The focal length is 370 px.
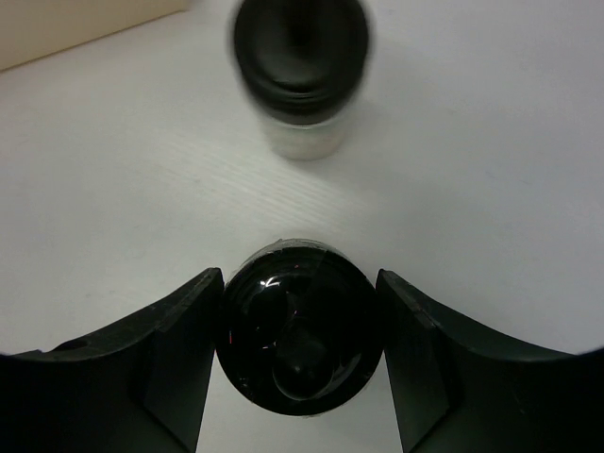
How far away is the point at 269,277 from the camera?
0.12 m

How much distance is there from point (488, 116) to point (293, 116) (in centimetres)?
16.7

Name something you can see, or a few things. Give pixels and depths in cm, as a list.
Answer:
- black-capped jar [300, 344]: 10.6 cm

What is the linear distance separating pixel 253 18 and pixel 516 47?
0.21 meters

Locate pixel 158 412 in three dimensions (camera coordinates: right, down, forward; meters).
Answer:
(-0.032, 0.042, 0.083)

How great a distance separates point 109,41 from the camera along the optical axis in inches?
10.55

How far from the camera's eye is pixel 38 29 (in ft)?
0.79

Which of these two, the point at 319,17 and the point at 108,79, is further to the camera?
the point at 108,79

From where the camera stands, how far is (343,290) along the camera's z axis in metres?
0.12

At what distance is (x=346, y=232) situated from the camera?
0.26 metres

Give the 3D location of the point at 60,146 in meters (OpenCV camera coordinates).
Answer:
(-0.172, -0.057, 0.266)

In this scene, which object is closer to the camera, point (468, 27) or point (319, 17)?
point (319, 17)

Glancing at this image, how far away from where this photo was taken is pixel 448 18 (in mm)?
264

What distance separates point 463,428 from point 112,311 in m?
0.25

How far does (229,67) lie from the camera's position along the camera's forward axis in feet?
0.87

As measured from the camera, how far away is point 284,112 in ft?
0.55

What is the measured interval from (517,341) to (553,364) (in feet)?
0.12
